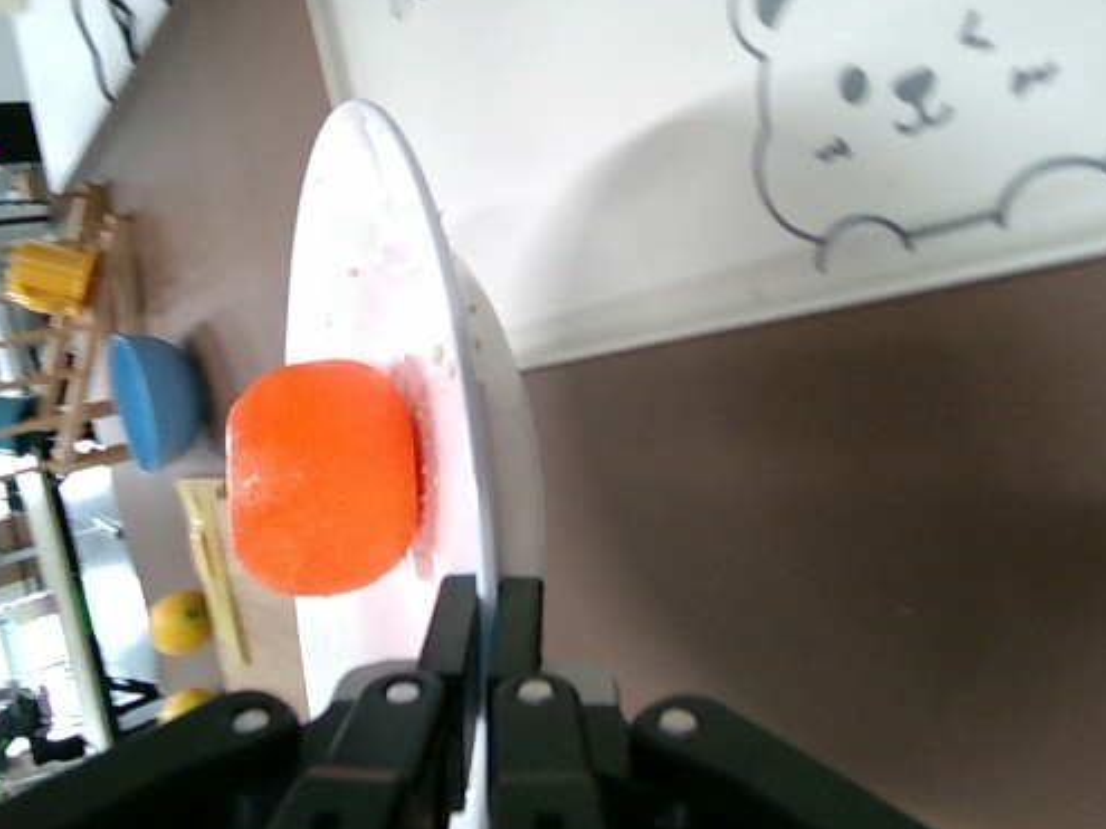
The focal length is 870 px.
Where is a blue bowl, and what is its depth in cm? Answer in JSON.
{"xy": [157, 385], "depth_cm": 75.8}
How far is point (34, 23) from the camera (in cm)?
111.0
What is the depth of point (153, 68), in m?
0.741
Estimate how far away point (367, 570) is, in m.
0.236
